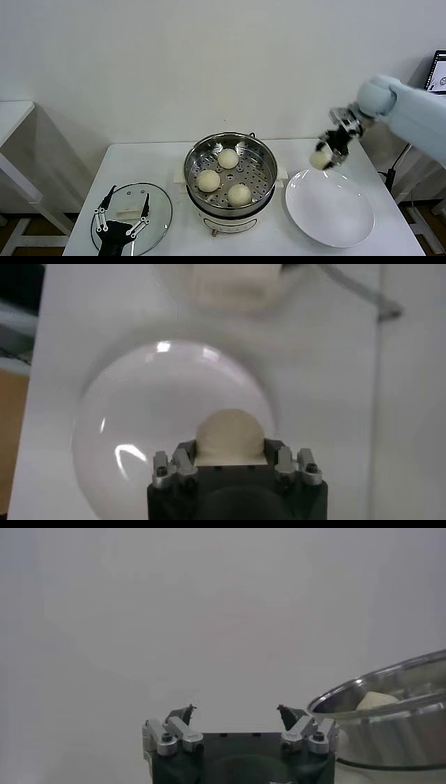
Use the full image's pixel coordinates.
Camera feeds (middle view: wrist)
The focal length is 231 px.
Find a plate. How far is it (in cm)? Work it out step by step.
Location: (140, 414)
Edge pixels: (77, 475), (241, 366)
Span in pixels = √((241 − 77)² + (475 − 366)²) = 197 px
Real span ≈ 30.3 cm
Distance from the camera = focal length × real span / span in pixels = 231 × 30.3 / 197 = 35.5 cm
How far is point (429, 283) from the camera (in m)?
0.35
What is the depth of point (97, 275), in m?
0.38
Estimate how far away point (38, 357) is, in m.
0.36
